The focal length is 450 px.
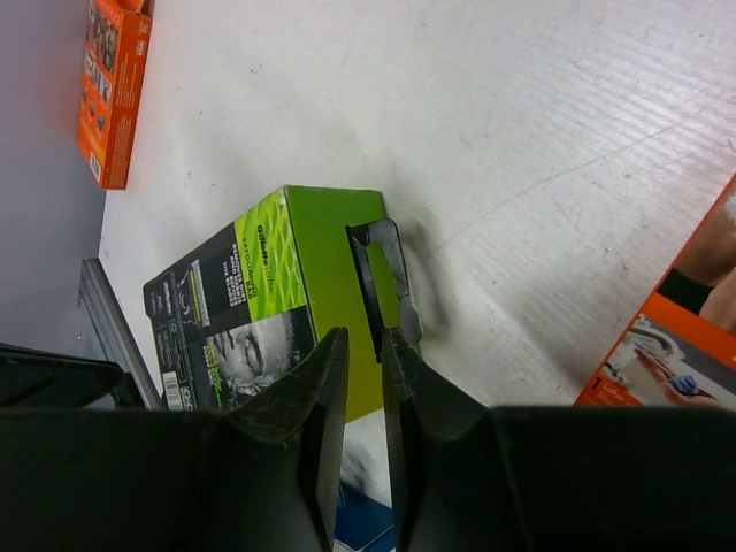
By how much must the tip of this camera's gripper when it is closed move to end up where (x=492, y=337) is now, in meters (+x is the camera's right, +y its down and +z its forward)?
(0.053, 0.006, 0.029)

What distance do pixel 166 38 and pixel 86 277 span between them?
0.380 metres

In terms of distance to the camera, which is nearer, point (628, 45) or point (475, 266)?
point (628, 45)

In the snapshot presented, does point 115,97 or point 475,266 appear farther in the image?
point 115,97

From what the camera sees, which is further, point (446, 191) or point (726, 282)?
point (446, 191)

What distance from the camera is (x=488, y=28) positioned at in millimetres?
168

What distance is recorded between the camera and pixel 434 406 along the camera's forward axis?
0.268 feet

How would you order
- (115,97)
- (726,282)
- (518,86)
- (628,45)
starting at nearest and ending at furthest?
1. (726,282)
2. (628,45)
3. (518,86)
4. (115,97)

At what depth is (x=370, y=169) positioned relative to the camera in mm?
218

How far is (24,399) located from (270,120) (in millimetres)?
216

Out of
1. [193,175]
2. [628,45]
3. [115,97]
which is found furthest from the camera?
[115,97]

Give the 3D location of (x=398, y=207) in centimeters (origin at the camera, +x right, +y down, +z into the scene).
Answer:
(1.5, -3.1, 20.8)

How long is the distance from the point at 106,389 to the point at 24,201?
0.374 meters

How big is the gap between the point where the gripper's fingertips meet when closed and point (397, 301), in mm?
48

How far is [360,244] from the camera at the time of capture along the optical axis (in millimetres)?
189

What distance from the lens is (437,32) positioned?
18.4 centimetres

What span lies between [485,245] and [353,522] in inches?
5.86

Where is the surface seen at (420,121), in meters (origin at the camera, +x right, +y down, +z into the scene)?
(0.024, -0.066, 0.195)

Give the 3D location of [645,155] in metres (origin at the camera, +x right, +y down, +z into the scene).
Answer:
(0.085, -0.036, 0.135)

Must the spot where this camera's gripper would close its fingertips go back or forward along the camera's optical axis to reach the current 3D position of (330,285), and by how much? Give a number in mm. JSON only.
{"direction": "forward", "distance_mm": 29}

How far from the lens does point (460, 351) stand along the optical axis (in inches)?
7.50

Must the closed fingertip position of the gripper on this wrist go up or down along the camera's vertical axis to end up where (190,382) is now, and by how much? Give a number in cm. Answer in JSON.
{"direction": "down", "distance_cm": 4.3}

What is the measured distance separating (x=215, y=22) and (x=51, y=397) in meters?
0.265

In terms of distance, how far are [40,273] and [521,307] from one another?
646 millimetres

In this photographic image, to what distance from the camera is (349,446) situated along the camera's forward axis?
24.8cm

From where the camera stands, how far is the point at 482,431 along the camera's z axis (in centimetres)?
3.3

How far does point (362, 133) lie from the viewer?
0.721ft
